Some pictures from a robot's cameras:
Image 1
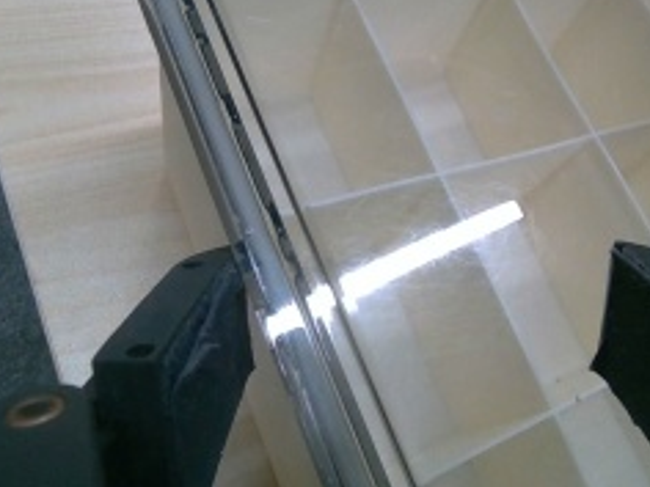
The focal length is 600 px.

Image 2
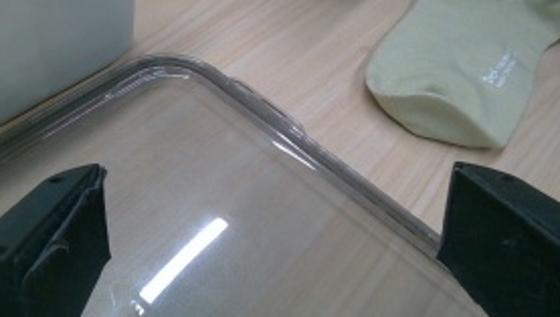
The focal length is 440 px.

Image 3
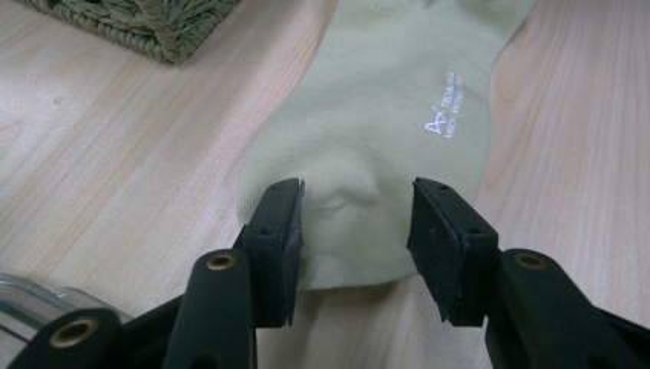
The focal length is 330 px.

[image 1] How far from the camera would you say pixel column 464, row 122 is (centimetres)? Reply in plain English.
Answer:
21.9cm or so.
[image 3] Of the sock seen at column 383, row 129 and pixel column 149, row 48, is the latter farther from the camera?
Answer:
yes
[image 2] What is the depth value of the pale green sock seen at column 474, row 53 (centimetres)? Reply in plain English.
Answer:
It's 25.3cm away.
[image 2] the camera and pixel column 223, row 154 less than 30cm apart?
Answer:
yes
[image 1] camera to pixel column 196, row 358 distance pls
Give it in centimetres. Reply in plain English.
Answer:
I'd say 7.5cm.
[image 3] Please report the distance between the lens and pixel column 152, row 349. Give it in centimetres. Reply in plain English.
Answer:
Approximately 6.1cm.
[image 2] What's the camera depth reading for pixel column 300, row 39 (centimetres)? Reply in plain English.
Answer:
That's 22.9cm.
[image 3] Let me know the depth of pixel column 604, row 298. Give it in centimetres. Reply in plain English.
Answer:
Approximately 10.9cm.
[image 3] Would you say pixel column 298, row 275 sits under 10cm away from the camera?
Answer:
yes
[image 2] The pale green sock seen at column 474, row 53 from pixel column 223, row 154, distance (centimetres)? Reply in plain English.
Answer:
About 16.1cm apart.
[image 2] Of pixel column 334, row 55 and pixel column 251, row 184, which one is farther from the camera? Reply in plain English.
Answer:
It's pixel column 334, row 55.
